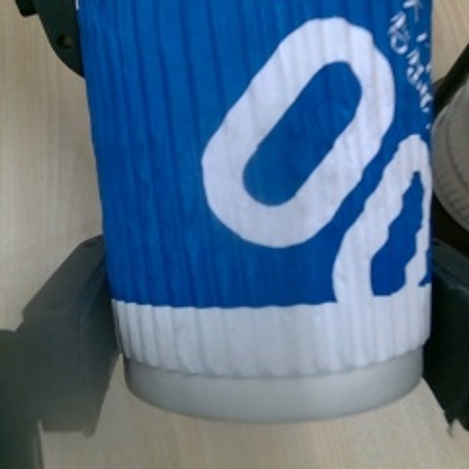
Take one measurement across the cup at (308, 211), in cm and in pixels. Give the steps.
Actual span ≈ 5.2 cm
Edges: (104, 211), (428, 211)
Apparent span = 428 - 104 = 324 px
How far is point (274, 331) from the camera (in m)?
0.062
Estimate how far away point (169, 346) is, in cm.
6.6
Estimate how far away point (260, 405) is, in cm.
6.3
